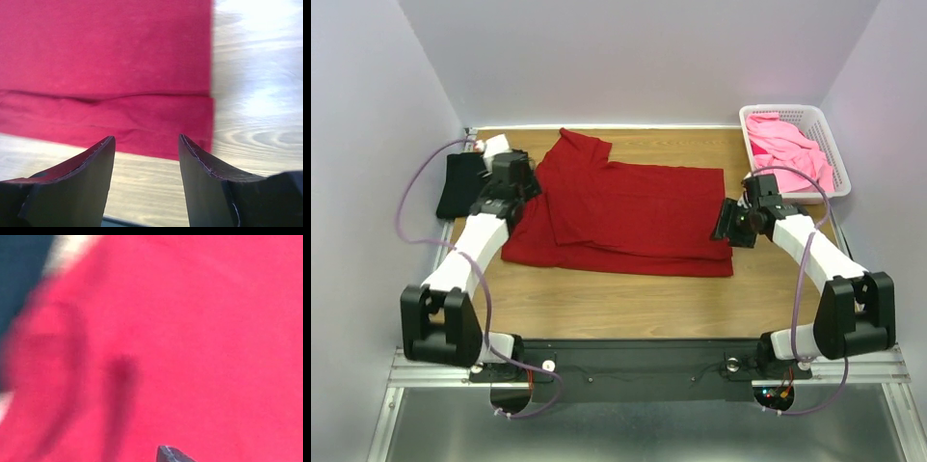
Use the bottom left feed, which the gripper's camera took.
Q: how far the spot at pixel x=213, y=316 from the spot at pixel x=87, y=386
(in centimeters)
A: roughly 11.6 cm
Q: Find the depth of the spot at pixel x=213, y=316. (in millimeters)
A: 347 mm.
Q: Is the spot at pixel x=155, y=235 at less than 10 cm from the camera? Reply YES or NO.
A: NO
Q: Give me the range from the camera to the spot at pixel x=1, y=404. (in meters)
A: It's 0.289 m away.
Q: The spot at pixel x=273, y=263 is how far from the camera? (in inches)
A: Roughly 14.7 in.
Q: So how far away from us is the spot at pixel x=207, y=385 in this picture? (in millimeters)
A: That's 331 mm.
